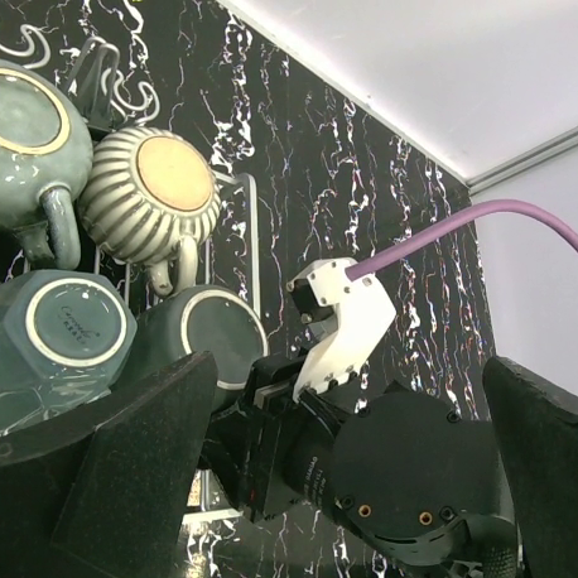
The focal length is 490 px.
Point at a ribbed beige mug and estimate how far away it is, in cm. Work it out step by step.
Pixel: (148, 205)
Edge pixels: (128, 262), (173, 134)
Span in the image = √((173 − 128)² + (262 − 134)²) = 136 px
Real span ≈ 10.1 cm
Distance = focal length × real span / span in the image = 490 × 10.1 / 136 = 36.4 cm
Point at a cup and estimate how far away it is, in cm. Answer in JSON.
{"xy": [42, 347], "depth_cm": 23.5}
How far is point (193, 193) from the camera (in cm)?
36.5
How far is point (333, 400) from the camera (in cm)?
28.1
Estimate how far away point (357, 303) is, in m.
0.259
